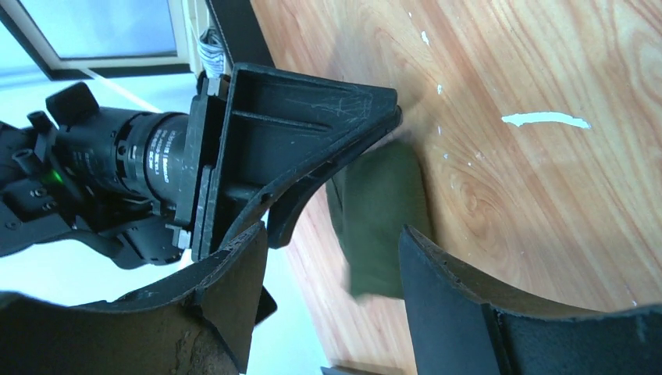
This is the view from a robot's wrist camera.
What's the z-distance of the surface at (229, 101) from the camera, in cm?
16.5
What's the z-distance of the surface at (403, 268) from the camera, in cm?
13.8
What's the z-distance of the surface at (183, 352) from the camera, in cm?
6.5
